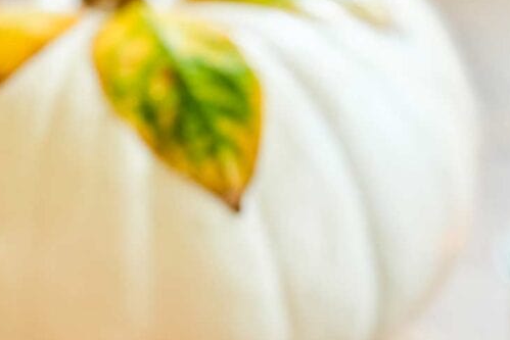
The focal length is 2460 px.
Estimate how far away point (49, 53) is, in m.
0.64
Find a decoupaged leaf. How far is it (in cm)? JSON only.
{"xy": [184, 95], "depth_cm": 62.8}
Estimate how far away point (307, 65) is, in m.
0.65
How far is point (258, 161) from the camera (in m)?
0.64
